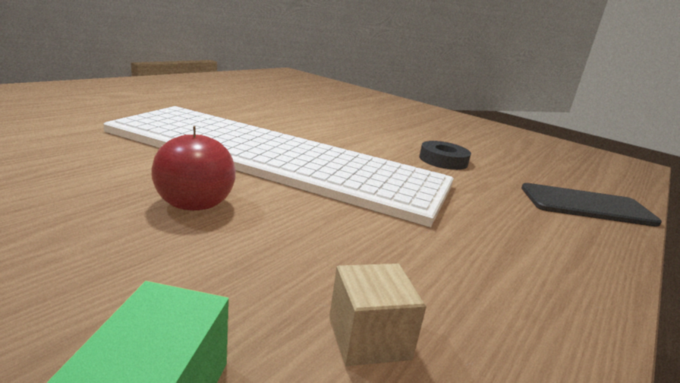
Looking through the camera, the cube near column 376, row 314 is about 9.8 inches away.
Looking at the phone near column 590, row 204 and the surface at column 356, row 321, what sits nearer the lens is the surface at column 356, row 321.
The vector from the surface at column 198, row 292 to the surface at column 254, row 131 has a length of 15.5 inches.
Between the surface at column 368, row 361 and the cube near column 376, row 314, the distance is 1.4 inches.
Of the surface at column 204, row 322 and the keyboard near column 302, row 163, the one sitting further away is the keyboard near column 302, row 163.
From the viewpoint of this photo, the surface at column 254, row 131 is 23.6 inches away.
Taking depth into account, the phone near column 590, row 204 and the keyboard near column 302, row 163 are 13.9 inches apart.
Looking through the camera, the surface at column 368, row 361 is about 10.3 inches away.
